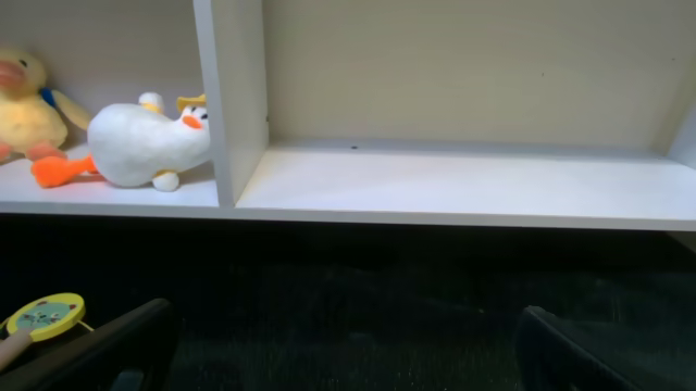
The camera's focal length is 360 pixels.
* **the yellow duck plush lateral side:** left
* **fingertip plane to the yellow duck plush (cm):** 29.0
